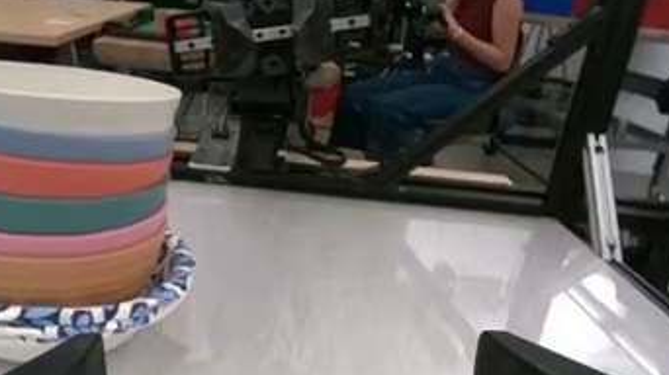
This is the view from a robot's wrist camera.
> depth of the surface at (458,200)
I'd say 0.804 metres.
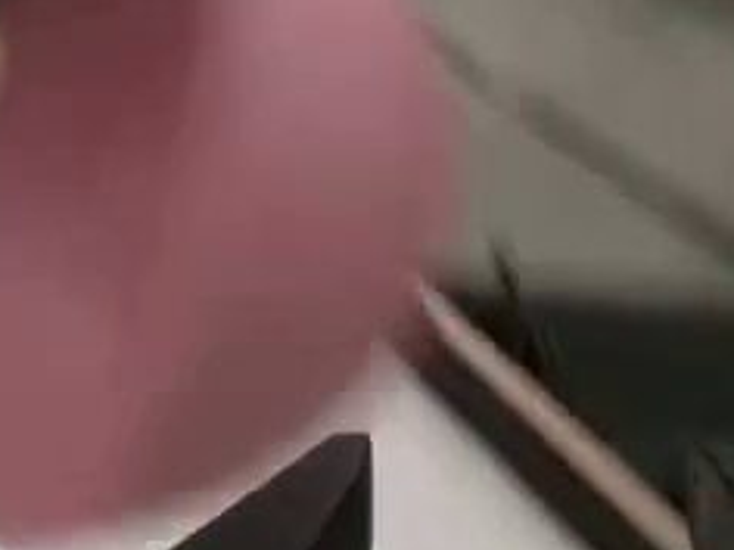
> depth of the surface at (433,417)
I'd say 0.510 metres.
